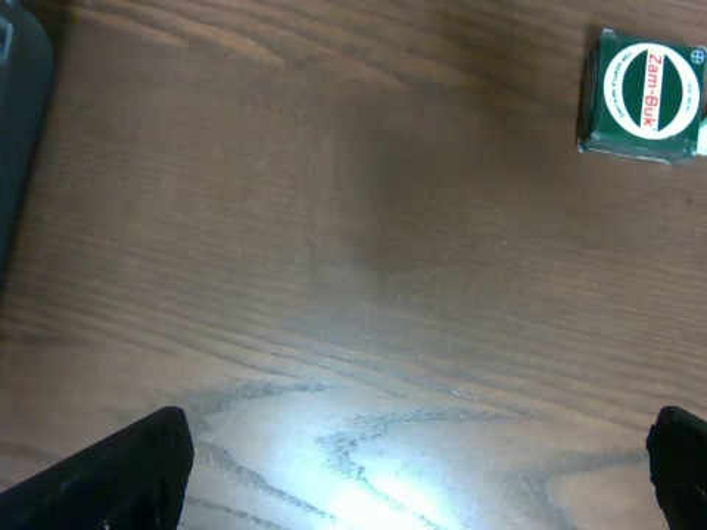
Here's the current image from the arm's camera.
Give me the width of the green tin, please.
Approximately 6.4 centimetres.
